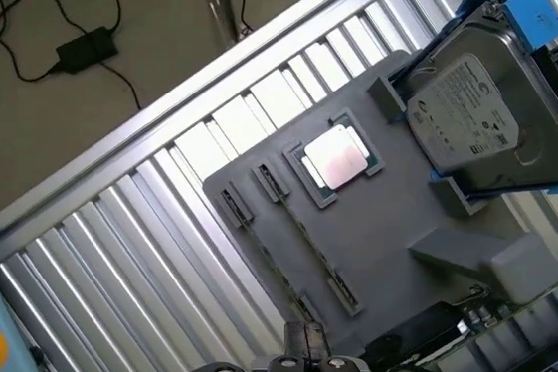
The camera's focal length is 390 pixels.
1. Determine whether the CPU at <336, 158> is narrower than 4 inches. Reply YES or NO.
YES.
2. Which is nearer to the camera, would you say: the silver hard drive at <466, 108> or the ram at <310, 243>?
The silver hard drive.
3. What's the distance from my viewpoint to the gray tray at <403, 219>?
13.0 inches.
